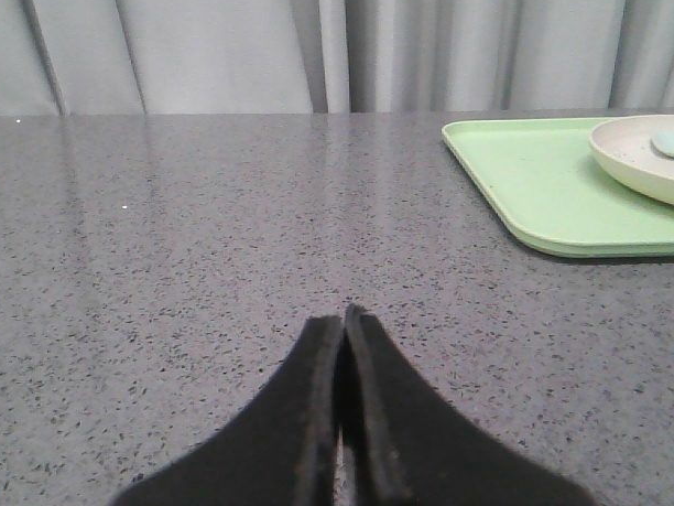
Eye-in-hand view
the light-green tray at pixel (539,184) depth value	41cm.
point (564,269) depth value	30cm.
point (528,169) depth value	44cm.
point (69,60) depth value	59cm.
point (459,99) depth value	64cm.
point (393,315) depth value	26cm.
